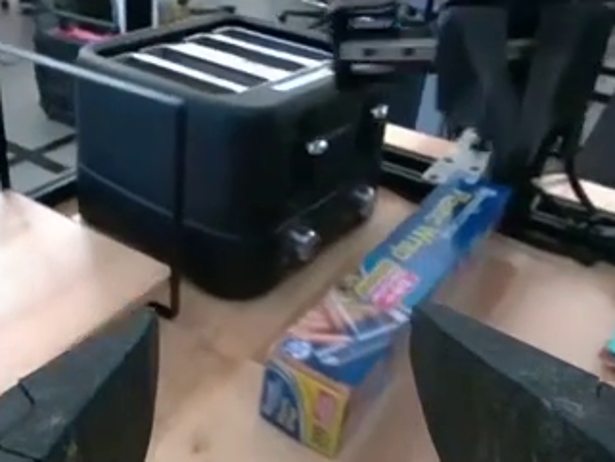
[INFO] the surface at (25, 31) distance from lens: 4.04 meters
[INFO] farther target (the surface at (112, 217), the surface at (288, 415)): the surface at (112, 217)
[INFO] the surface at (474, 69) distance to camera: 0.30 meters
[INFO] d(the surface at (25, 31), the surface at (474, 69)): 4.45 meters
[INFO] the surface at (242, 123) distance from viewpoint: 0.44 meters
